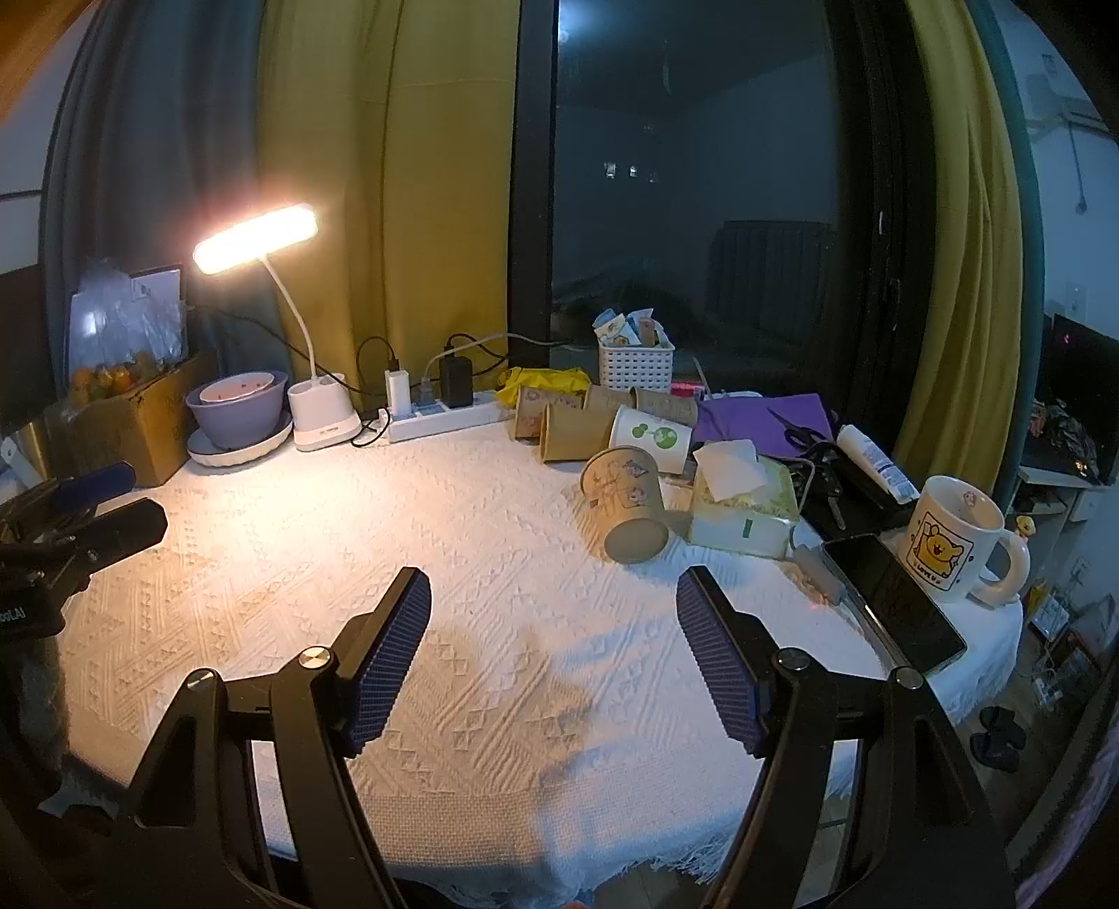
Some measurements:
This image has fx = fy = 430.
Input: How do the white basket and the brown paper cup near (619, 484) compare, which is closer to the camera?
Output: the brown paper cup
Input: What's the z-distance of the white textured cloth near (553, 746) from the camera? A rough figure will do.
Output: approx. 0.20 meters
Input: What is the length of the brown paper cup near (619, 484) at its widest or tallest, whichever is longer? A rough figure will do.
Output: approx. 0.10 meters
